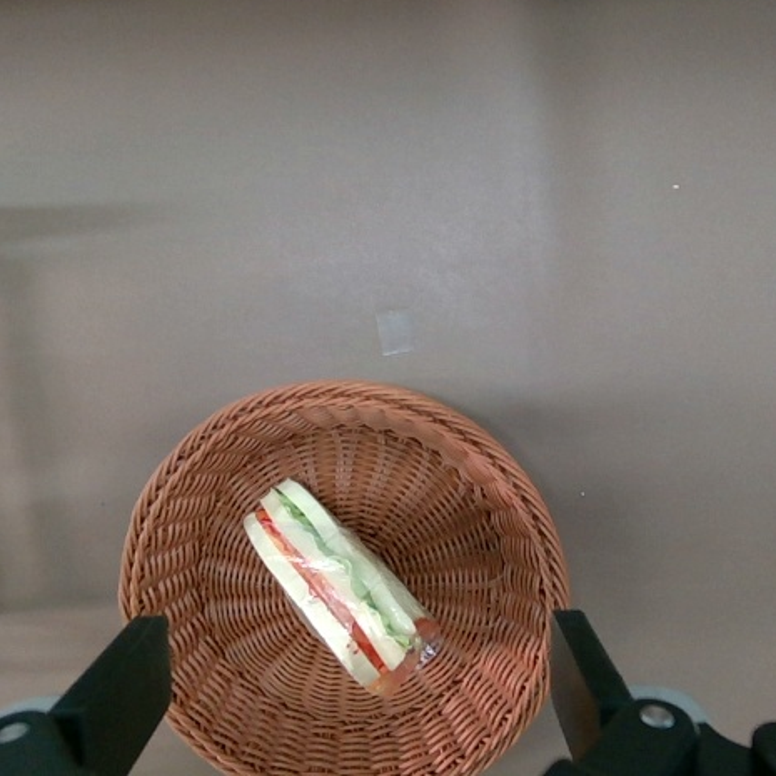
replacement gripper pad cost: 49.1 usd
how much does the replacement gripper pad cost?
The replacement gripper pad costs 49.1 usd.
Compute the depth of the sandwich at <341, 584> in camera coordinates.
383 mm.
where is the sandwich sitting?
The sandwich is inside the round woven basket.
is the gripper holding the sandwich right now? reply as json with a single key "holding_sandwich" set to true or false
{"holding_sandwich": false}
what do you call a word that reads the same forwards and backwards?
It's called a palindrome.
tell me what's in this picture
A wrapped sandwich lies in a round brown wicker basket on a plain grey surface, with two black gripper fingers at the bottom edge of the view.
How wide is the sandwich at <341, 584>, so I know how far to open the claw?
54 mm.
